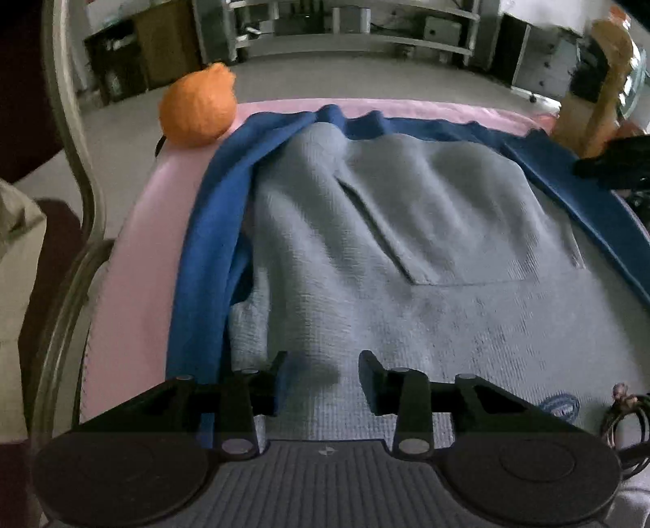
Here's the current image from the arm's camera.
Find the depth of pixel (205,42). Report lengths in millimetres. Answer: 1405
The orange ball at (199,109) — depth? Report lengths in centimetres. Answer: 25.3
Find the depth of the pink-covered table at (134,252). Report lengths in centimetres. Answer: 23.8
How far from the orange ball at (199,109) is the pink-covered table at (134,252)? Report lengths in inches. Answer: 6.2
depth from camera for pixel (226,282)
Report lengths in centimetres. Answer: 18.7
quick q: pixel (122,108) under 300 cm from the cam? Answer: yes
